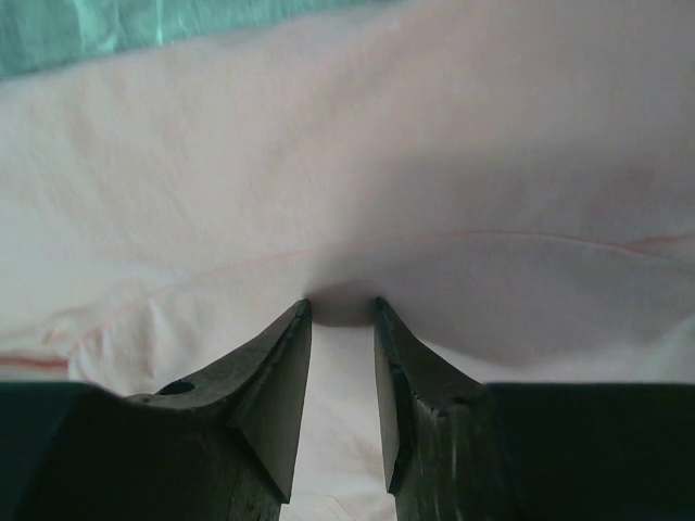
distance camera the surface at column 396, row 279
Depth: 14.7 cm.
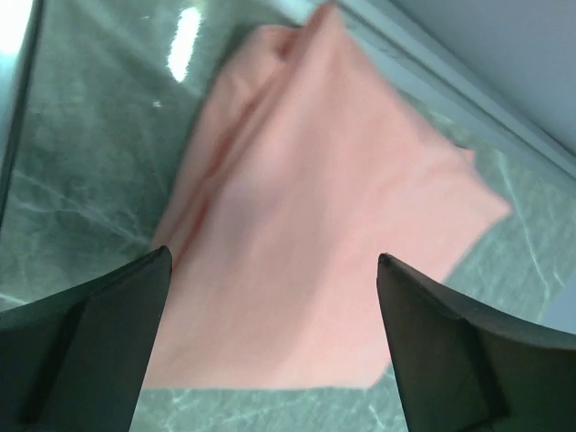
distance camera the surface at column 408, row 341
Depth: 10.9 cm.
